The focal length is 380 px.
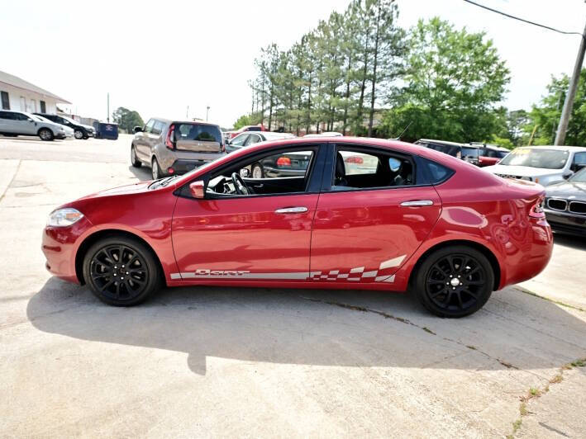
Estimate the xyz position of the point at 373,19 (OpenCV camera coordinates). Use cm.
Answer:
(657, -1642, 3114)

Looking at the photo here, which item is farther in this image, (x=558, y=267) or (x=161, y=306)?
(x=558, y=267)

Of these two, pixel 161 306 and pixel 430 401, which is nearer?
pixel 430 401

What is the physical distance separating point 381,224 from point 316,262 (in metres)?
0.65

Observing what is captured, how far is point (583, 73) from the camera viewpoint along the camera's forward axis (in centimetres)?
3370

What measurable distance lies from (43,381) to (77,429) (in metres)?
0.55

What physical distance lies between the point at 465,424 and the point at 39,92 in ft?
150

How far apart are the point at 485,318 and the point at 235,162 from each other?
8.85 ft

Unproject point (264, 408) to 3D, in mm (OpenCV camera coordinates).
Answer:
(-164, 1102, 2216)

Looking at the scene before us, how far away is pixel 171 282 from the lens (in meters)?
3.38

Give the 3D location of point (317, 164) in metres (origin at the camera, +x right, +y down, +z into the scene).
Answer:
(0.22, -0.49, 3.37)

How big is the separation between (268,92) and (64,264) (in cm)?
5495

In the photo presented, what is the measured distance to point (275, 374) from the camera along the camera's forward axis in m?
2.54

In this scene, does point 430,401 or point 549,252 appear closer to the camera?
point 430,401

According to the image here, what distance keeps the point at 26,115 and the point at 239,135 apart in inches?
663

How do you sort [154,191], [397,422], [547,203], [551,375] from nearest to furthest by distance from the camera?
[397,422] → [551,375] → [154,191] → [547,203]

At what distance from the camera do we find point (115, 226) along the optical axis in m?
3.23

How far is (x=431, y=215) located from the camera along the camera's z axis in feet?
10.6

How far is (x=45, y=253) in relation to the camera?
3408 millimetres

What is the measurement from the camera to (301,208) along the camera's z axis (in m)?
3.21

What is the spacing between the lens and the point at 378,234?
324cm

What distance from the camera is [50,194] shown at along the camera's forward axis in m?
7.79

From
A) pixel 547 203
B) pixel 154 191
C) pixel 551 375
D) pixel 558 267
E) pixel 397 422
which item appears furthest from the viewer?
pixel 547 203
